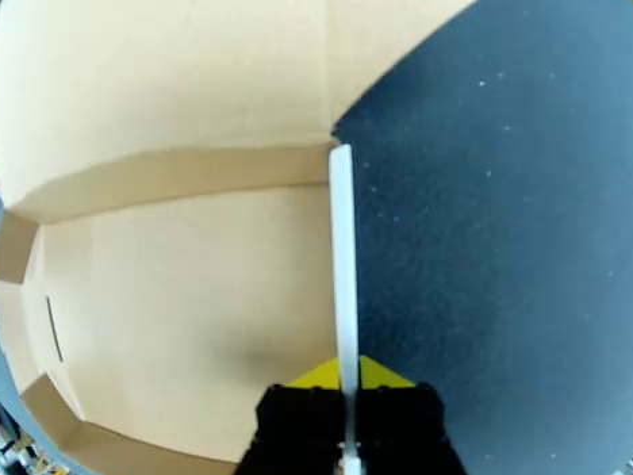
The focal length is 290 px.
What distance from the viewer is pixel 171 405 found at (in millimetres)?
109

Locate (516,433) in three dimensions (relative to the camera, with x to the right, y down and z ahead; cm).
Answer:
(11.0, 11.2, 10.2)

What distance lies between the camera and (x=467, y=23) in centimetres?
10.2

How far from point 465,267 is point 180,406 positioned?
14.7cm

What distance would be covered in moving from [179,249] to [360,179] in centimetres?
8.1

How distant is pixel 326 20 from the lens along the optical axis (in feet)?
0.351

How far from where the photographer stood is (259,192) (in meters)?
0.116

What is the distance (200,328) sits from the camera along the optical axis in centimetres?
11.3

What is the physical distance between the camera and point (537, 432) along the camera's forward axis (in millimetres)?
101

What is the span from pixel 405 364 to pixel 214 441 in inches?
4.03

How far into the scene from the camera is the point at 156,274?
114 millimetres

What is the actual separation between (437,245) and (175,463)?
0.581 ft

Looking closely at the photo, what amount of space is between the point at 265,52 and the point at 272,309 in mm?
113

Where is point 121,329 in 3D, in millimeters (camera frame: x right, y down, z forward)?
(-104, 46, 117)

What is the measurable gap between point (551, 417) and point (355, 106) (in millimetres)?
205

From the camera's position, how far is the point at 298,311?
108mm

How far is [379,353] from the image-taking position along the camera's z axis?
4.20 inches

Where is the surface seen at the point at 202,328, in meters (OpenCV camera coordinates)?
(-0.051, 0.039, 0.113)
